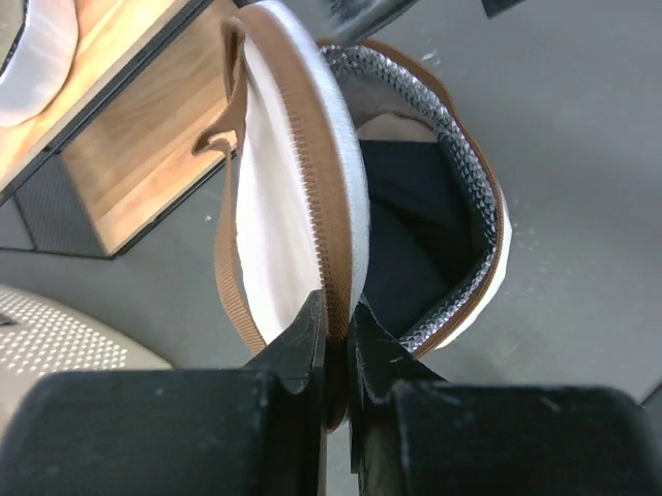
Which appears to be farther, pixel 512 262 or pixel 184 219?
pixel 184 219

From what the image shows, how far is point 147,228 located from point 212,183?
0.311 ft

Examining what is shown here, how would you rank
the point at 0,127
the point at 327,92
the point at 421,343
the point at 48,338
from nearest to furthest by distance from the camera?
the point at 327,92 → the point at 421,343 → the point at 0,127 → the point at 48,338

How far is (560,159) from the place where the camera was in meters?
0.33

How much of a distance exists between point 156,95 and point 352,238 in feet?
1.44

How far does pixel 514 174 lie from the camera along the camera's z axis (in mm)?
341

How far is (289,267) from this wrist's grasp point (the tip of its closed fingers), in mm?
23

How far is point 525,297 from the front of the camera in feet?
1.09

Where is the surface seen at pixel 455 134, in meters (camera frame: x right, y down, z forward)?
(0.058, -0.055, 0.195)

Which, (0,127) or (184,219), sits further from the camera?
(184,219)

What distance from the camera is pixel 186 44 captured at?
442 millimetres

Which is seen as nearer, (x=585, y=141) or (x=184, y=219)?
(x=585, y=141)

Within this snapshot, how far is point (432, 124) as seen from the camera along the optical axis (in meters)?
0.20

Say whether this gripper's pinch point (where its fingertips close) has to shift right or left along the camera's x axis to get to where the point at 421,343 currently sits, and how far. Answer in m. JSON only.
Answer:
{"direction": "right", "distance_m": 0.042}

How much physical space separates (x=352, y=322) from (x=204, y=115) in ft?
1.28

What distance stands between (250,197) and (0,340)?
32.7 centimetres

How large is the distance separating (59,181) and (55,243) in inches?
3.21

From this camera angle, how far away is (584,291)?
0.32 metres

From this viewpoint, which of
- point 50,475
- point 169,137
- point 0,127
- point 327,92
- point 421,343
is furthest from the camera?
point 169,137

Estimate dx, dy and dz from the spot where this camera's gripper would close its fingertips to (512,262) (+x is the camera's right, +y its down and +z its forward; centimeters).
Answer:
(14.7, -0.7, 18.8)

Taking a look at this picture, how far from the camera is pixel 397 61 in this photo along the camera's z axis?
197mm

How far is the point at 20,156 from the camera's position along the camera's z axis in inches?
11.60

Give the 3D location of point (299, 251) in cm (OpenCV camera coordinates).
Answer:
(-1.3, 0.1, 14.7)

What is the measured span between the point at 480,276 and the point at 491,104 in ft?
0.71

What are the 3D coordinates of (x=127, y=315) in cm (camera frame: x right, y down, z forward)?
(-24.2, 7.8, 46.5)

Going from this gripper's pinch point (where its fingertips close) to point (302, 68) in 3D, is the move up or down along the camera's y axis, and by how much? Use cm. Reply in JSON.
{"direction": "up", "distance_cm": 6.9}

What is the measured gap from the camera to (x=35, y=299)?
47.2cm
